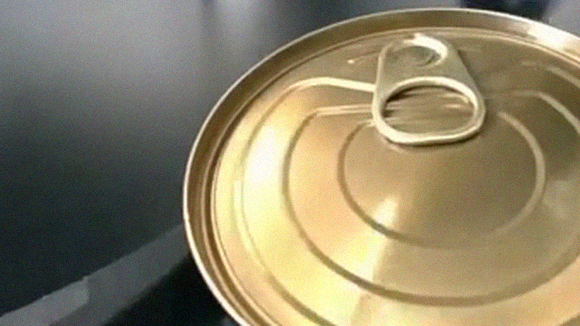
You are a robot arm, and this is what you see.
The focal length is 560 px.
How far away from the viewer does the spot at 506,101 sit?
I'd say 96 millimetres.

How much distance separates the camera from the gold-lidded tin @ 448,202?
The gold-lidded tin @ 448,202 sits about 86 millimetres away.

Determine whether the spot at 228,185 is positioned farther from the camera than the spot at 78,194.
No.

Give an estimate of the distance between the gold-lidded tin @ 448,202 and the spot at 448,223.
I'd say 4 millimetres.

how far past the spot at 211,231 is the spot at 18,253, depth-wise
98 millimetres.

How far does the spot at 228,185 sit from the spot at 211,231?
It comes to 9 millimetres.

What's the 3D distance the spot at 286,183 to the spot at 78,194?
Approximately 130 millimetres.

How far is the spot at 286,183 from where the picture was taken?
The depth is 95 millimetres.

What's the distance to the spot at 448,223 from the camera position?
Approximately 84 millimetres.

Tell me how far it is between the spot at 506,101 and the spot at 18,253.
Estimated: 159 millimetres.

